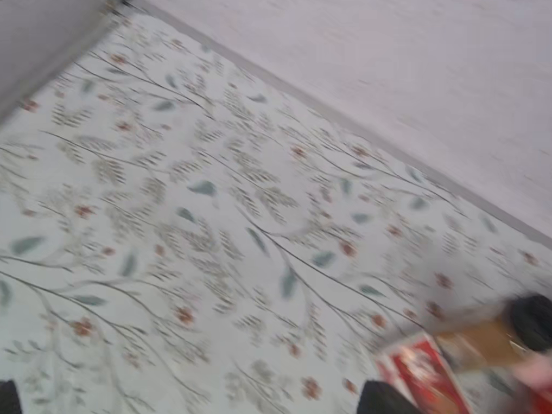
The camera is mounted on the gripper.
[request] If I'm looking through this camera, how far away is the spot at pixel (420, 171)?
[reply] 0.558 meters.
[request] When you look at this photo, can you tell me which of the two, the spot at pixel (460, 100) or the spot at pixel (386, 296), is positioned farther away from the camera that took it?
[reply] The spot at pixel (460, 100).
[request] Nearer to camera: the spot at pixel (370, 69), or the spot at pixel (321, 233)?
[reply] The spot at pixel (321, 233).
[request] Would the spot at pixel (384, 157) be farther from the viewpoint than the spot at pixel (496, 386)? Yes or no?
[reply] Yes.
